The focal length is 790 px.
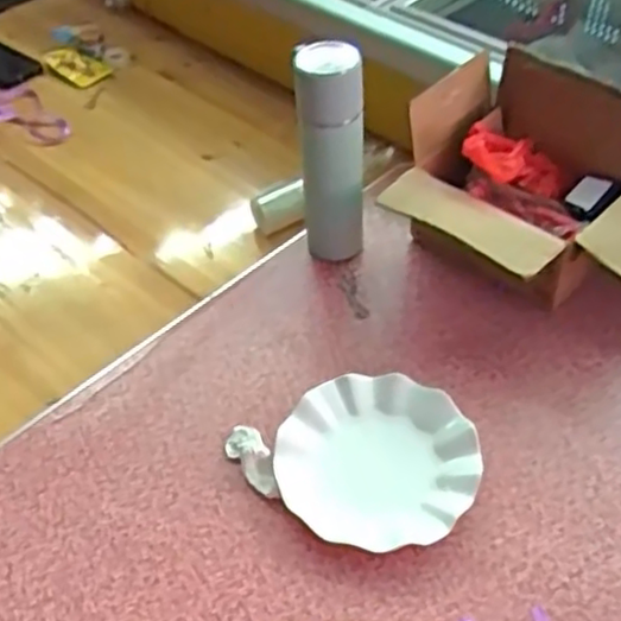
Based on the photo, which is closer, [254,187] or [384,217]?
[384,217]

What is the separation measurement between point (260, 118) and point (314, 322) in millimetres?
447

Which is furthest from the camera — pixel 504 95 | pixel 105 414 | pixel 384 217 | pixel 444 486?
pixel 384 217

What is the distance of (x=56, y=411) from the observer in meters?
0.79

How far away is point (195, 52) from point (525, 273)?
764mm

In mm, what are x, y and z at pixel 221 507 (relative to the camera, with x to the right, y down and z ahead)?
(-81, 179, 710)

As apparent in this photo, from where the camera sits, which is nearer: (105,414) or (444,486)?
(444,486)

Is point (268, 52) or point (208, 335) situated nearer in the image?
point (208, 335)

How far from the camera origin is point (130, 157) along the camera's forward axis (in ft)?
3.80

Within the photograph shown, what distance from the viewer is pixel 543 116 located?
2.809 ft

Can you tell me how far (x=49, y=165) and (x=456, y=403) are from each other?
27.97 inches

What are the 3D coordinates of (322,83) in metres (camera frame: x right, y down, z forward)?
(0.011, -0.215, 0.762)

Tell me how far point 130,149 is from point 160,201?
10.5 cm

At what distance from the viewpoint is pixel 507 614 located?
629 mm

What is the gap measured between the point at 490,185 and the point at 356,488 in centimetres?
37.6

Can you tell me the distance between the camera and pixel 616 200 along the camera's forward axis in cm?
79.9

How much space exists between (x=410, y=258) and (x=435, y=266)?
3.1cm

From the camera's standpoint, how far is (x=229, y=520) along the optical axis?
0.70 metres

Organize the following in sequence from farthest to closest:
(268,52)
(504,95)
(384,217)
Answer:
(268,52), (384,217), (504,95)

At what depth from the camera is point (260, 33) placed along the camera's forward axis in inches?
47.34

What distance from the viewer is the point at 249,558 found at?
67.8 centimetres

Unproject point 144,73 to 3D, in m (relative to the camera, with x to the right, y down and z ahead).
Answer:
(-0.259, -0.369, 1.255)

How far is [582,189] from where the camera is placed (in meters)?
0.85
